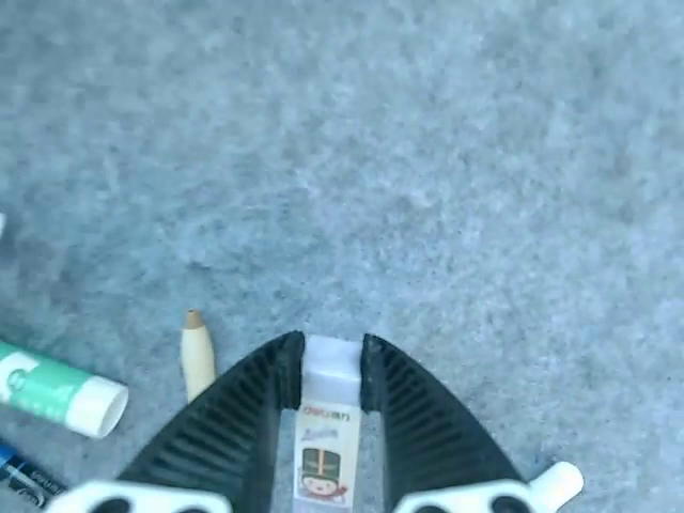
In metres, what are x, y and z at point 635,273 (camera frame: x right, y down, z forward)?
(0.087, 0.005, 0.150)

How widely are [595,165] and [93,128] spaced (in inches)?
6.12

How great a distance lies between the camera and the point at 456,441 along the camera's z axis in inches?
3.57

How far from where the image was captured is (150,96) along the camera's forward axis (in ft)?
0.493

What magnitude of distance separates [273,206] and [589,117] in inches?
3.86

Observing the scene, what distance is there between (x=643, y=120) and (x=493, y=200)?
0.046 meters

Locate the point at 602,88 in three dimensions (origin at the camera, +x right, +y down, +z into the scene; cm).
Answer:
(6.9, -4.7, 13.5)

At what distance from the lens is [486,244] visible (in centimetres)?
15.2

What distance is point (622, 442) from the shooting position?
0.551 ft

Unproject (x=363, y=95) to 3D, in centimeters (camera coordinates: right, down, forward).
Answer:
(0.2, -4.8, 14.3)

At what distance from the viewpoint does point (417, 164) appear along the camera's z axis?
14.7 centimetres

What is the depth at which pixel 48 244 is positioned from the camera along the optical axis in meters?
0.169

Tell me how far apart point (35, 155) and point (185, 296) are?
67 mm

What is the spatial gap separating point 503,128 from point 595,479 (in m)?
0.129

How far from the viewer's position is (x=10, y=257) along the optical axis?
17.2 centimetres

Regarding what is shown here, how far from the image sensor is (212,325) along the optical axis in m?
0.171

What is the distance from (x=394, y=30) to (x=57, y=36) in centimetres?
10.4

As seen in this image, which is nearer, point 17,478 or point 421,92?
point 421,92

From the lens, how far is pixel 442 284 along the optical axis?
15.8cm

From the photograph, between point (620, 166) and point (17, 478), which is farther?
point (17, 478)
